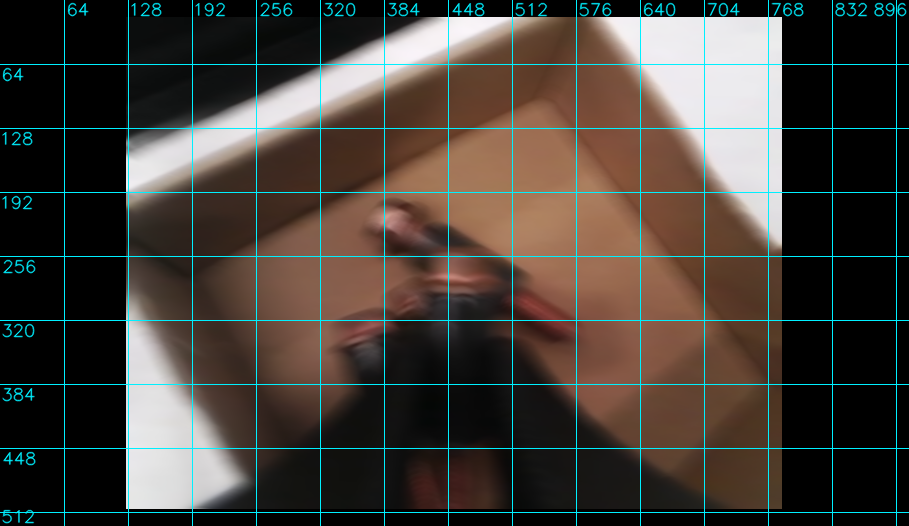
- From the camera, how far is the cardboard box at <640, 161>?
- About 16.5 centimetres.
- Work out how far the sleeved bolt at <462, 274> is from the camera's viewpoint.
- About 10.9 centimetres.
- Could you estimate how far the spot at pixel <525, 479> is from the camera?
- About 7.9 centimetres.
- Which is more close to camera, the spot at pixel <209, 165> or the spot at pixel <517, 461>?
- The spot at pixel <517, 461>.
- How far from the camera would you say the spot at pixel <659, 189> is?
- About 16.4 centimetres.
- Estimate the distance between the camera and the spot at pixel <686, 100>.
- About 20.3 centimetres.
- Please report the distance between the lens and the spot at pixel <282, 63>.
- About 18.3 centimetres.
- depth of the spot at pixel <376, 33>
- About 19.4 centimetres.
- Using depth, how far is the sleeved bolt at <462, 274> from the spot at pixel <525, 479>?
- About 4.3 centimetres.
